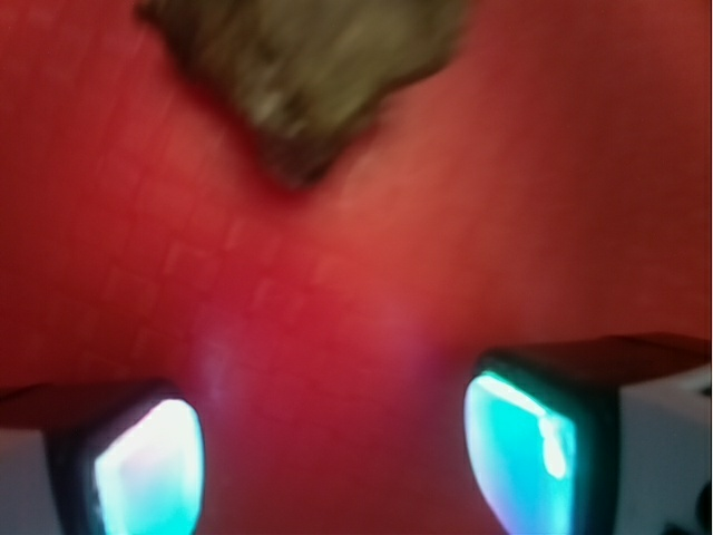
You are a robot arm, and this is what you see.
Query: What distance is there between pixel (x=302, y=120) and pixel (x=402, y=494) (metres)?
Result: Pixel (x=402, y=494) lies at a distance from pixel (x=302, y=120) of about 0.090 metres.
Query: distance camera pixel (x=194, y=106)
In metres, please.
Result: Pixel (x=194, y=106) appears at a camera distance of 0.075 metres.
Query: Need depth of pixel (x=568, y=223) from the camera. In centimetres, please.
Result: Pixel (x=568, y=223) is at a depth of 8.6 centimetres.
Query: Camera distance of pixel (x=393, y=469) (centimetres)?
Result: The distance from the camera to pixel (x=393, y=469) is 8.8 centimetres.
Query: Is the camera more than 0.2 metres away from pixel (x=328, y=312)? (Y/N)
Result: N
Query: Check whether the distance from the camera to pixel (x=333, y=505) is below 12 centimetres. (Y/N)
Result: Y
